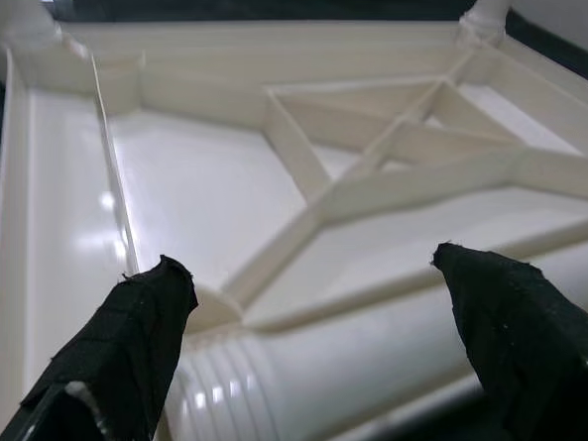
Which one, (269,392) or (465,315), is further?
(269,392)

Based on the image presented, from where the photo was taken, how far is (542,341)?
0.065m

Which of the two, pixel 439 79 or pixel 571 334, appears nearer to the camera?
pixel 571 334

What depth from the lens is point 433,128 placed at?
30.1cm

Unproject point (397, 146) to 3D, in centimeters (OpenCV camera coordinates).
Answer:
(7.8, -5.6, 30.5)

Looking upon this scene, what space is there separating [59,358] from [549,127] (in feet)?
1.418

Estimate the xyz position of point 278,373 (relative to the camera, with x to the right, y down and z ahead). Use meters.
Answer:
(-0.005, 0.050, 0.133)

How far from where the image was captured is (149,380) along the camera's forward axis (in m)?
0.075

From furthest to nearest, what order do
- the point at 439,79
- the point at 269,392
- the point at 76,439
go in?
1. the point at 439,79
2. the point at 269,392
3. the point at 76,439

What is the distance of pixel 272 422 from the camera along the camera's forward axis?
0.124 metres

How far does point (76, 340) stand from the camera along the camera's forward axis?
6.6 centimetres

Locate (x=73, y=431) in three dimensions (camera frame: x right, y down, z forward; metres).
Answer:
(-0.032, 0.031, 0.059)

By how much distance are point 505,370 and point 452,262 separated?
0.092 ft

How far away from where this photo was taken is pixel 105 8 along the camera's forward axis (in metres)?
0.464

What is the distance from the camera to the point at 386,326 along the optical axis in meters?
0.154

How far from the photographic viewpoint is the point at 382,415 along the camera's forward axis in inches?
6.10

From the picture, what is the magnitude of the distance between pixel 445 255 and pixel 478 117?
27.7 centimetres

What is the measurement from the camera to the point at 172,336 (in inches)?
3.46

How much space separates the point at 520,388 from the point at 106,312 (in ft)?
0.241

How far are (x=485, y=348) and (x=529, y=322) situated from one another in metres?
0.015

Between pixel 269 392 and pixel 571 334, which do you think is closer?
pixel 571 334

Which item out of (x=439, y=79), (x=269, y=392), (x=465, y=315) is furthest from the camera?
(x=439, y=79)
